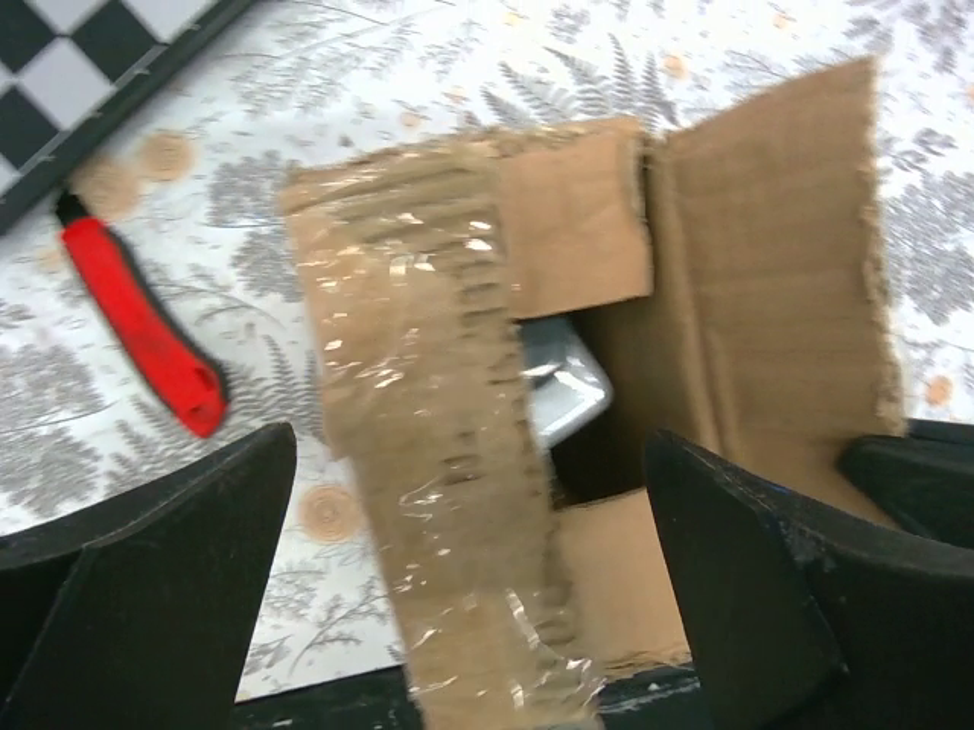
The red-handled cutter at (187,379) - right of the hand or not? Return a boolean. false
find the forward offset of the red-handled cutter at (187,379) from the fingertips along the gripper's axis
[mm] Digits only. 134
